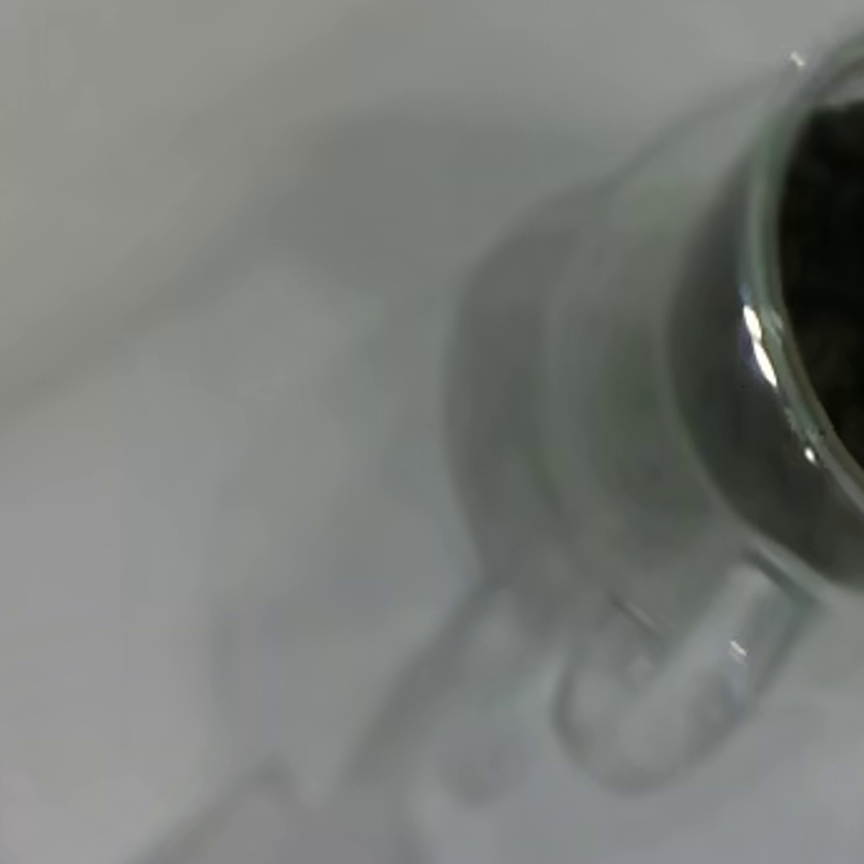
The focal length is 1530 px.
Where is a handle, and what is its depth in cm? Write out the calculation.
Location: (657, 689)
Edge pixels: (608, 607), (742, 717)
Size in pixels = √((742 − 608)² + (717 − 607)²) = 173 px
True size ≈ 3.2 cm
Distance = focal length × true size ÷ size in pixels = 1530 × 3.2 ÷ 173 = 28.3 cm
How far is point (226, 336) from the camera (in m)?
0.26
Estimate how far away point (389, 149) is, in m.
0.28
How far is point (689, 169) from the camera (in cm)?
30.4
